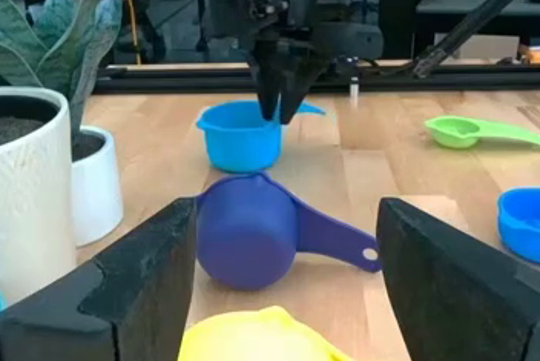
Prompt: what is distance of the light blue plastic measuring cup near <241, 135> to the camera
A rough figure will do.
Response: About 500 millimeters from the camera.

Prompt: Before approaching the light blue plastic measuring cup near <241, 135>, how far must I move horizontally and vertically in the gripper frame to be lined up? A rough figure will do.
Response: The gripper should go 9 millimeters to the left and 121 millimeters down.

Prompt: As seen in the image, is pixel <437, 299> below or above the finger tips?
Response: In the image, pixel <437, 299> is below the finger tips.

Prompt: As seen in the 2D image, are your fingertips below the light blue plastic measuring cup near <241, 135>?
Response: Yes.

